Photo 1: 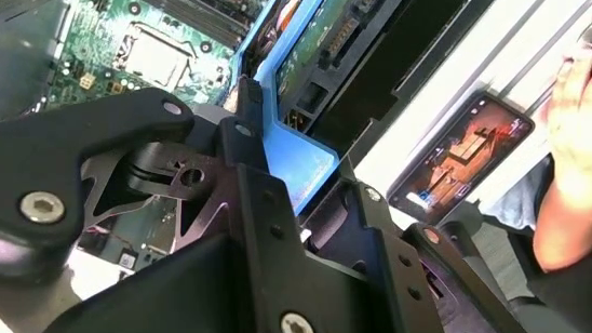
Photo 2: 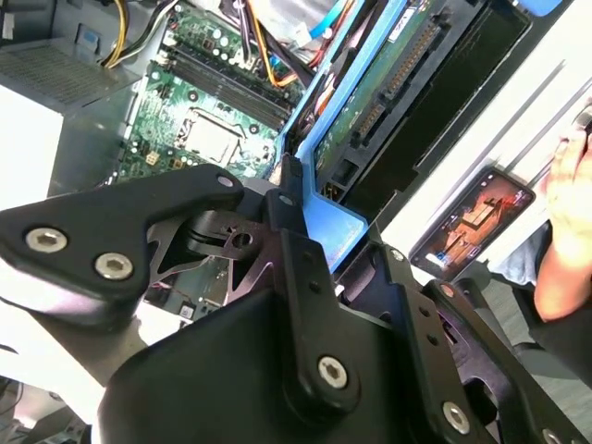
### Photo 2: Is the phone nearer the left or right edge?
right

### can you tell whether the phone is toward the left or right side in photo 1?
right

